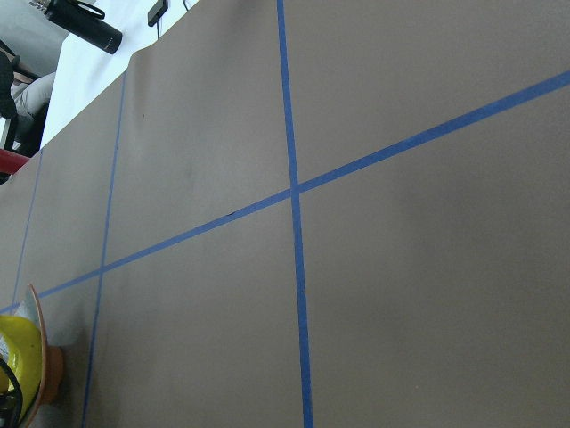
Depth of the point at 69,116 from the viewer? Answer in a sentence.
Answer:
Its depth is about 1.300 metres.
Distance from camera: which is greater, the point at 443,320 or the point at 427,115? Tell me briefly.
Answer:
The point at 427,115, by depth.
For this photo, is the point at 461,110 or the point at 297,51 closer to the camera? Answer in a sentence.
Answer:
The point at 461,110 is nearer.
